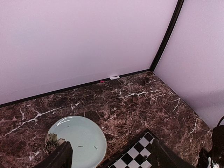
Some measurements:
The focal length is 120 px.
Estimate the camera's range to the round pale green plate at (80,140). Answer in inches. 14.0
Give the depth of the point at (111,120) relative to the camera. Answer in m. 0.455
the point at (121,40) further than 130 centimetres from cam No.
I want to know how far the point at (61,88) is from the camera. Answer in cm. 53.5
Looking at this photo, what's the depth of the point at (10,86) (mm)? 368
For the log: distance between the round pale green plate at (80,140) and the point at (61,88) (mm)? 272
